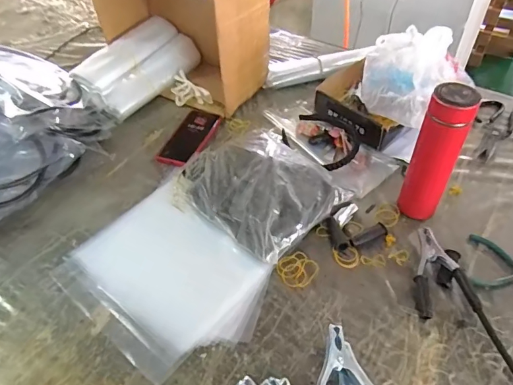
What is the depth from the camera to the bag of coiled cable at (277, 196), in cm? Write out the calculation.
Edges: (203, 151), (307, 233)
Actual size across the line of sight ≈ 23.4 cm
Size in the image = √((307 − 203)² + (233 − 151)²) = 132 px
Focal length ≈ 410 px
Distance = focal length × actual size / size in the image = 410 × 23.4 / 132 = 72.7 cm
